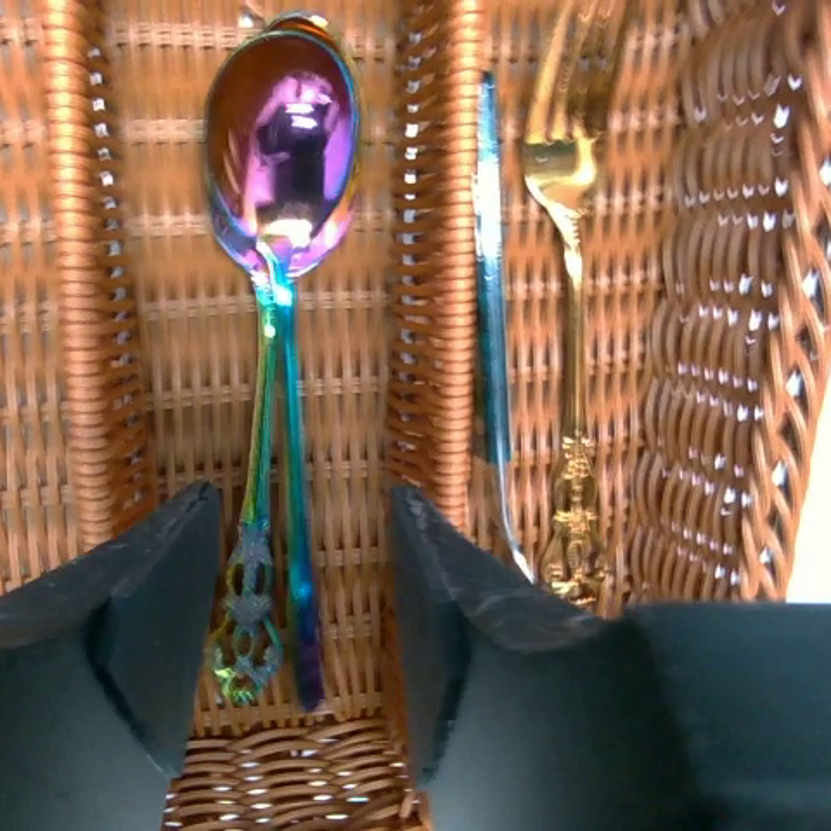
**Does the gold fork lie left or right of the jaws?**
right

**Can you confirm the jaws are lined up with the iridescent purple spoon to within 3 centimeters? Reply YES or NO.**
NO

**What depth does the camera see the iridescent purple spoon at? I need it in cm.**
16.4

